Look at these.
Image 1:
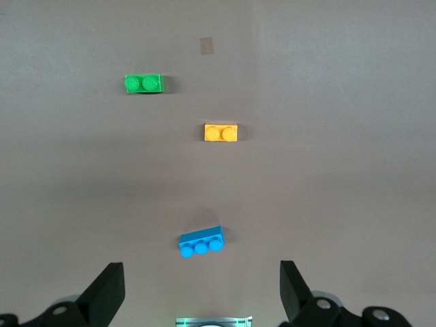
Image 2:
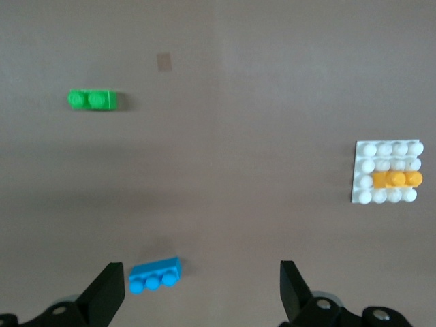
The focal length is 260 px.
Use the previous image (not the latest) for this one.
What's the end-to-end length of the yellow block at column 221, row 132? 63 mm
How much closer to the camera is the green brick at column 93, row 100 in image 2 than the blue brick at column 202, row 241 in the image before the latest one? 151 mm
